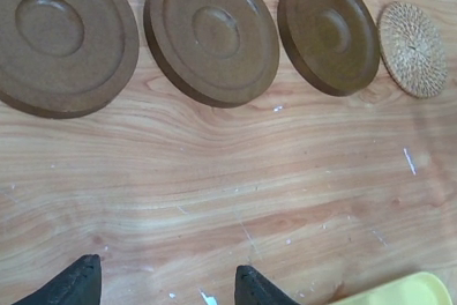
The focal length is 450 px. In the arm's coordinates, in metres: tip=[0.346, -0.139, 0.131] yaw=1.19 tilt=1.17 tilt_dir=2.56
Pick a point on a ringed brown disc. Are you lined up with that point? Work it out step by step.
Ringed brown disc: at (327, 24)
Spot straight below the gripper: (74, 292)
Offset right in the picture ≈ 0.195 m
Offset up in the picture ≈ 0.236 m
Picture right, in the arm's axes = (cos(yaw), sin(yaw)) = (cos(1.19), sin(1.19)) = (0.372, 0.928)
Picture up, in the arm's axes = (-sin(yaw), cos(yaw)) = (-0.928, 0.372)
Move = offset right * picture right + offset up * picture up = 0.195 * (0.372, 0.928) + 0.236 * (-0.928, 0.372) = (-0.146, 0.269) m
Target = tip + move = (0.346, -0.139) + (-0.146, 0.269) = (0.200, 0.130) m
Length of the move = sqrt((-0.146)^2 + 0.269^2) = 0.306 m
Lined up (within 0.02 m)? 0.306 >= 0.02, so no
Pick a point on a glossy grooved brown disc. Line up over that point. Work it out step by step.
Glossy grooved brown disc: at (44, 30)
Spot straight below the gripper: (74, 292)
Offset right in the picture ≈ -0.034 m
Offset up in the picture ≈ 0.149 m
Picture right, in the arm's axes = (cos(yaw), sin(yaw)) = (cos(1.19), sin(1.19)) = (0.372, 0.928)
Picture up, in the arm's axes = (-sin(yaw), cos(yaw)) = (-0.928, 0.372)
Move = offset right * picture right + offset up * picture up = -0.034 * (0.372, 0.928) + 0.149 * (-0.928, 0.372) = (-0.151, 0.024) m
Target = tip + move = (0.346, -0.139) + (-0.151, 0.024) = (0.195, -0.115) m
Length of the move = sqrt((-0.151)^2 + 0.024^2) = 0.153 m
Lined up to begin with (within 0.02 m)? 0.153 >= 0.02, so no
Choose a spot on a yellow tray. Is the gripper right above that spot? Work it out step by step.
Yellow tray: at (419, 291)
Spot straight below the gripper: (74, 292)
Offset right in the picture ≈ 0.295 m
Offset up in the picture ≈ 0.018 m
Picture right, in the arm's axes = (cos(yaw), sin(yaw)) = (cos(1.19), sin(1.19)) = (0.372, 0.928)
Picture up, in the arm's axes = (-sin(yaw), cos(yaw)) = (-0.928, 0.372)
Move = offset right * picture right + offset up * picture up = 0.295 * (0.372, 0.928) + 0.018 * (-0.928, 0.372) = (0.093, 0.280) m
Target = tip + move = (0.346, -0.139) + (0.093, 0.280) = (0.439, 0.141) m
Length of the move = sqrt(0.093^2 + 0.280^2) = 0.295 m
Lined up (within 0.02 m)? 0.295 >= 0.02, so no
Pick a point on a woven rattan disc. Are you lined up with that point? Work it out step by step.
Woven rattan disc: at (413, 57)
Spot straight below the gripper: (74, 292)
Offset right in the picture ≈ 0.312 m
Offset up in the picture ≈ 0.243 m
Picture right, in the arm's axes = (cos(yaw), sin(yaw)) = (cos(1.19), sin(1.19)) = (0.372, 0.928)
Picture up, in the arm's axes = (-sin(yaw), cos(yaw)) = (-0.928, 0.372)
Move = offset right * picture right + offset up * picture up = 0.312 * (0.372, 0.928) + 0.243 * (-0.928, 0.372) = (-0.109, 0.380) m
Target = tip + move = (0.346, -0.139) + (-0.109, 0.380) = (0.237, 0.241) m
Length of the move = sqrt((-0.109)^2 + 0.380^2) = 0.395 m
Lined up (within 0.02 m)? 0.395 >= 0.02, so no
